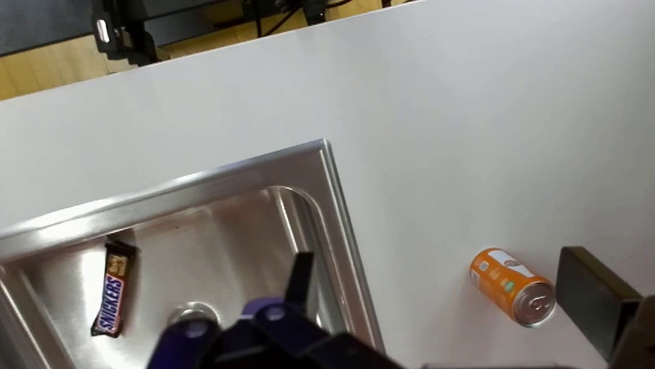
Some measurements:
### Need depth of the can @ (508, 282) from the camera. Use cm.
Somewhere near 48.8 cm.

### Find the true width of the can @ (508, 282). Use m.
Probably around 0.054 m.

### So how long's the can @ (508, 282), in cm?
I'd put the can @ (508, 282) at 10.8 cm.

